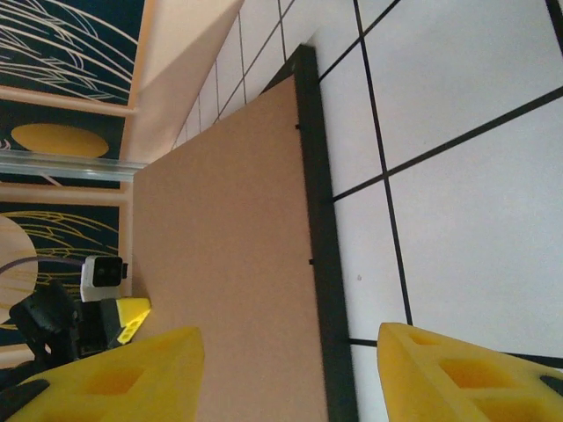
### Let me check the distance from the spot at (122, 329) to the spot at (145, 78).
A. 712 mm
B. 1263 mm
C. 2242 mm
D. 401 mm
D.

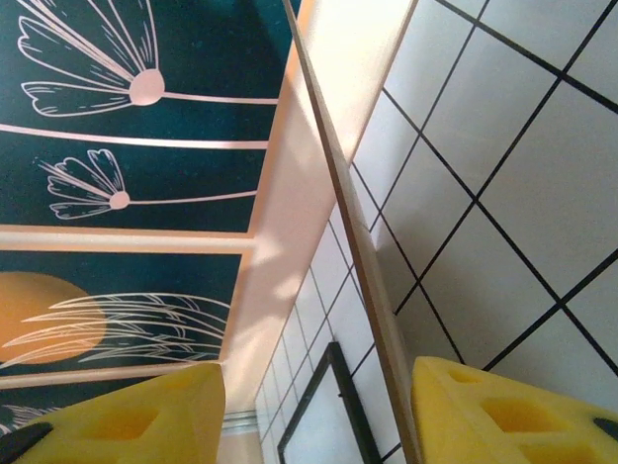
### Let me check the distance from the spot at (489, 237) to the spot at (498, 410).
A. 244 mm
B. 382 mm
A.

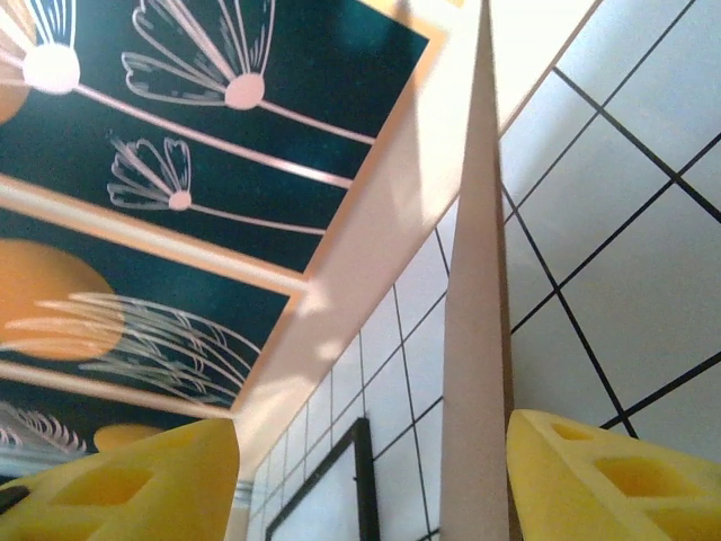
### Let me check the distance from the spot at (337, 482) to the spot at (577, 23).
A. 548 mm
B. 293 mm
A.

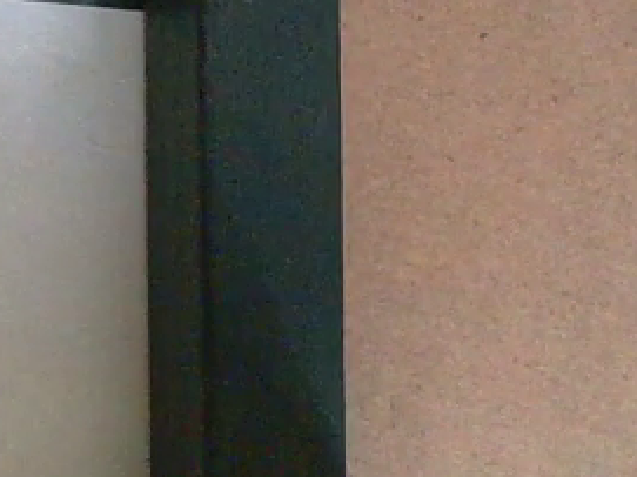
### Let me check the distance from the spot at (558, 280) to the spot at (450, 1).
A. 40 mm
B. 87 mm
A.

